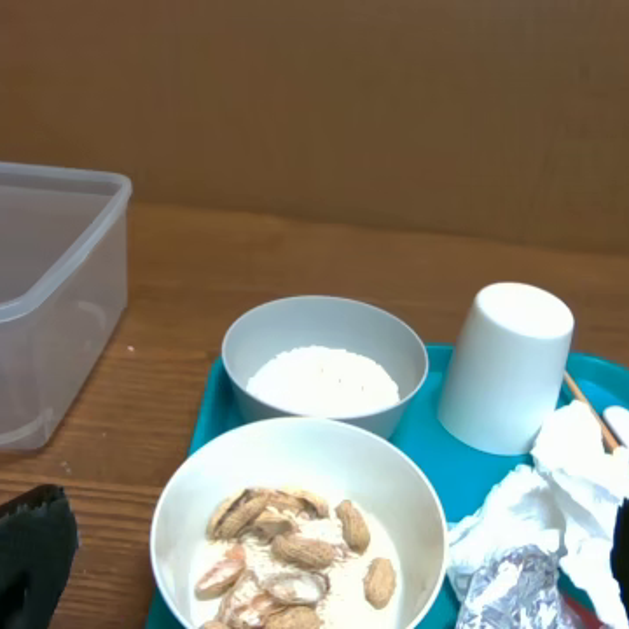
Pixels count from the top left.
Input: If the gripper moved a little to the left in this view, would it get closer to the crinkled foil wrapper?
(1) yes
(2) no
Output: 2
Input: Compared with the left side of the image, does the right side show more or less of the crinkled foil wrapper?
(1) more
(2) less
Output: 1
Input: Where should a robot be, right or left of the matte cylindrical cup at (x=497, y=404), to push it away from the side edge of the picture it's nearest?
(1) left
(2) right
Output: 2
